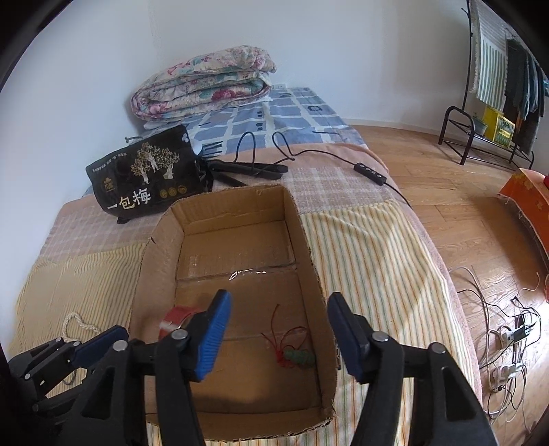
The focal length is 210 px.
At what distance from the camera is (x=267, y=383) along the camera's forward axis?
0.165m

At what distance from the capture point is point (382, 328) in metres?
0.191

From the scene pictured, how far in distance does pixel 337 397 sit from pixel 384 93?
1807 millimetres

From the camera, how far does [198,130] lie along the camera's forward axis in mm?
696

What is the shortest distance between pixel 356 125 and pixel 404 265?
1.562 m

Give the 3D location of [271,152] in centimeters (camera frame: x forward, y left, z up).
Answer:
(45.7, 1.2, 20.0)

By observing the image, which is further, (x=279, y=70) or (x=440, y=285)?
(x=279, y=70)

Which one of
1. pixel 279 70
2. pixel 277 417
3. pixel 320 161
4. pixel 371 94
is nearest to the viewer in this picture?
pixel 277 417

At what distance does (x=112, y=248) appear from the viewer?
1.014 ft

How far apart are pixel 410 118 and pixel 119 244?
79.71 inches

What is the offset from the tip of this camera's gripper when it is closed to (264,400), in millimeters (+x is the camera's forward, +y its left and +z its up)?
(25, 12, -114)

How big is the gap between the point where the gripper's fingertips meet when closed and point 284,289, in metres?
0.104

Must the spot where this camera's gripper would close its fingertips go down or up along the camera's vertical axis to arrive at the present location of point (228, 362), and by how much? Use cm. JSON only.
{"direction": "down", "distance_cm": 8.6}

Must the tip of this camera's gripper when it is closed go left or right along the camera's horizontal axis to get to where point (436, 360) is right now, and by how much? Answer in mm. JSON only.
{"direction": "right", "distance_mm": 59}

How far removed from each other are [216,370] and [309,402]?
9.5cm

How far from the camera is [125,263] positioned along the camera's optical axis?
281mm

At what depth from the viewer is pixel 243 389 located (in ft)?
0.532

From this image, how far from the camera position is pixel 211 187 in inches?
14.92

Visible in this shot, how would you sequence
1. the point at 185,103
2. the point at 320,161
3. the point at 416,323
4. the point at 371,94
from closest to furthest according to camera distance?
the point at 416,323
the point at 320,161
the point at 185,103
the point at 371,94

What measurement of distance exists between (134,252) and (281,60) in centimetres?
145.2

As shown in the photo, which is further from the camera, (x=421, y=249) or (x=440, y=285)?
(x=421, y=249)

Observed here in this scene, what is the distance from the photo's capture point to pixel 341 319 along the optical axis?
0.315 ft

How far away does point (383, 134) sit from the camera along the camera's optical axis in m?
1.281

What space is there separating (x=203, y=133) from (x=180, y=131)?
475 millimetres

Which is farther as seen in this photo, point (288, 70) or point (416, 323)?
point (288, 70)

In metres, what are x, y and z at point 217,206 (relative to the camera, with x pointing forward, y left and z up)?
(0.277, 0.081, 0.045)

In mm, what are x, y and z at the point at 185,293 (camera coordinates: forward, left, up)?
(236, 111, -66)
